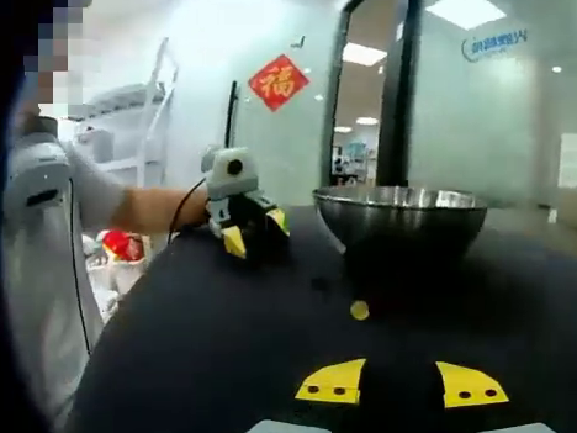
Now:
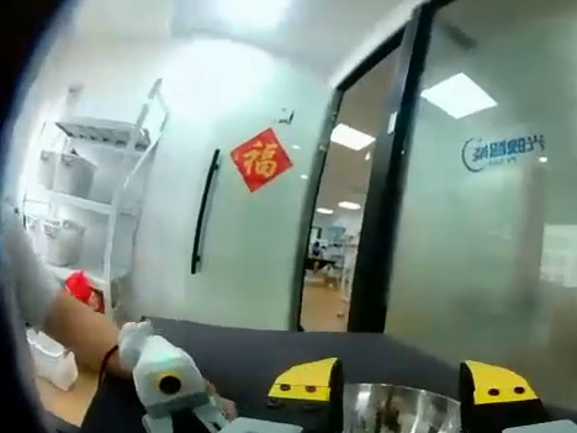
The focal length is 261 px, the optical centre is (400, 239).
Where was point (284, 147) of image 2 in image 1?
[299, 67]
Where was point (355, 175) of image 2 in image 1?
[370, 91]
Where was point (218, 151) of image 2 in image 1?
[236, 82]
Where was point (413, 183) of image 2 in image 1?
[423, 78]
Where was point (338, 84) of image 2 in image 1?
[344, 6]
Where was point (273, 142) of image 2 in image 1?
[287, 65]
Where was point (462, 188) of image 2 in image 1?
[464, 76]
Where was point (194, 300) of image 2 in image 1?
hidden
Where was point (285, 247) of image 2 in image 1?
[310, 157]
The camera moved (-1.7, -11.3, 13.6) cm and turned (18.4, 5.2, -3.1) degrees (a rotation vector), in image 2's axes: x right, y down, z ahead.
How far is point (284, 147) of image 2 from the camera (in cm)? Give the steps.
In image 1: (299, 67)
Lens distortion: too large to triangulate
Depth ≈ 160.6 cm
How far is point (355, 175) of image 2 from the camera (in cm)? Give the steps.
In image 1: (370, 91)
Lens distortion: too large to triangulate
Depth ≈ 184.9 cm
